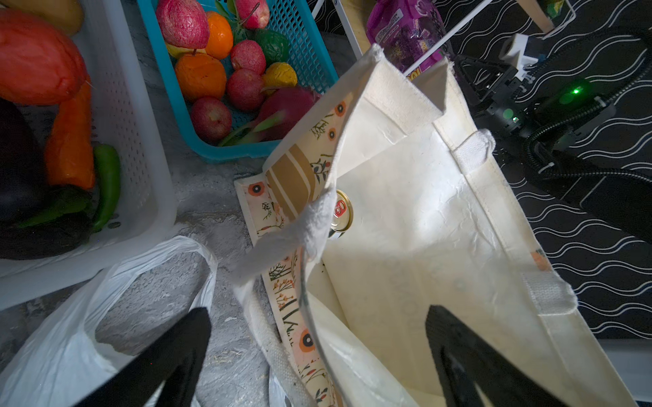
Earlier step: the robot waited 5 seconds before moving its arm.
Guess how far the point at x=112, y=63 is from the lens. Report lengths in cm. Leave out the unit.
23
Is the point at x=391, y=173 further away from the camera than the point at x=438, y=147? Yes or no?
Yes
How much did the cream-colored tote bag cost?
The photo can't show what the bag cost, so I can't tell.
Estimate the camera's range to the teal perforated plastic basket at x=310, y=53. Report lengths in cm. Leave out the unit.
41
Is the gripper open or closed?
The gripper is open, with its two dark fingers spread apart.
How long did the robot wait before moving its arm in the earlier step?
5 seconds
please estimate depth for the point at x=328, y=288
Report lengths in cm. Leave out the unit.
38
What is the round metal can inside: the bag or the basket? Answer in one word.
Bag
